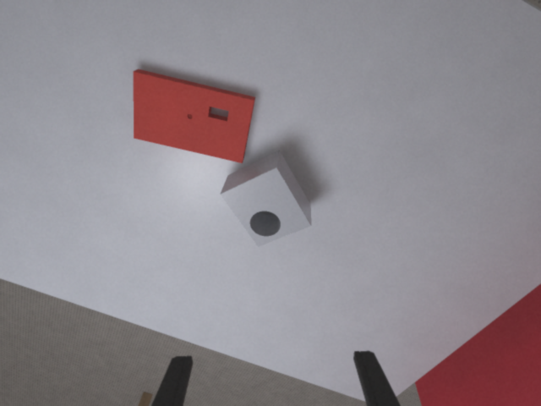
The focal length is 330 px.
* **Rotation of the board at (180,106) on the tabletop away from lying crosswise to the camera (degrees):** 12 deg
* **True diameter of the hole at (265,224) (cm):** 3.6 centimetres
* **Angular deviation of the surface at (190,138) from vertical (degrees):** 90 deg
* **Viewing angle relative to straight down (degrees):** 32 deg
